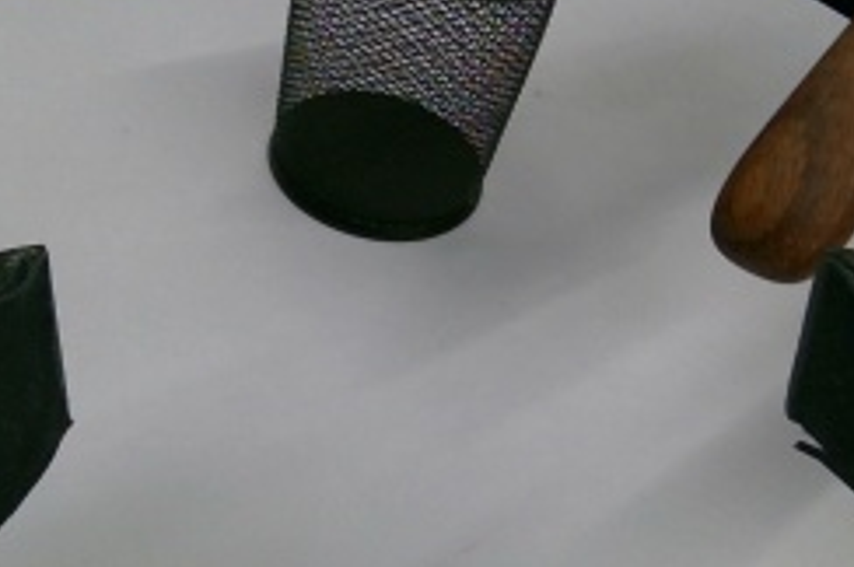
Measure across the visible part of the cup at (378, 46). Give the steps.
Physical size: about 7.7 cm
Edges: (286, 39), (530, 60)
Size in pixels = sqrt((530 - 286)^2 + (60 - 39)^2) = 245 px
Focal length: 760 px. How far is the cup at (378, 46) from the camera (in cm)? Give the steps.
Depth = focal length * physical size / size in pixels = 760 * 7.7 / 245 = 23.9 cm
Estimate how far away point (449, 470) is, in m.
0.21
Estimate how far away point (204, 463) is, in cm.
19.4
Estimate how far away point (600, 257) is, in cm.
28.4
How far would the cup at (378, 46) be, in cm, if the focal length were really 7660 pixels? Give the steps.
Depth = focal length * physical size / size in pixels = 7660 * 7.7 / 245 = 240.7 cm
